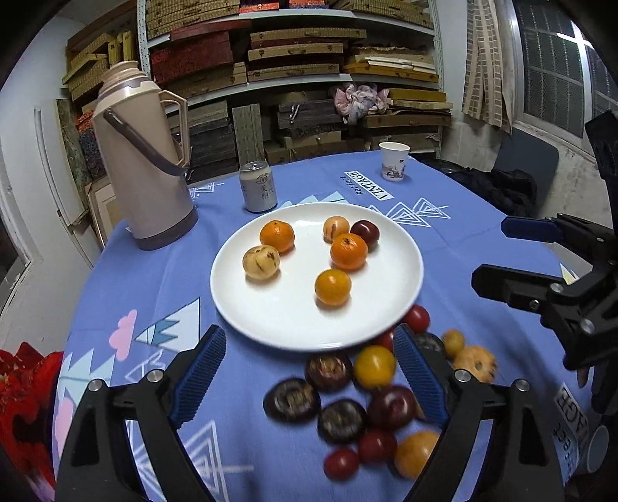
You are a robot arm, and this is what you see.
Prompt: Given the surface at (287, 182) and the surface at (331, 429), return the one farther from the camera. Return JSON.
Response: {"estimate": "surface at (287, 182)"}

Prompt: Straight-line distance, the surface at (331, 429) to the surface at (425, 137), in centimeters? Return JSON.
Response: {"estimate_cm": 174.4}

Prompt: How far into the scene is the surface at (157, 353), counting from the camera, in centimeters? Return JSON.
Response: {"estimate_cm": 22.7}

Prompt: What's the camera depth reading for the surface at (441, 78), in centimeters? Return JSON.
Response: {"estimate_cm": 115.2}

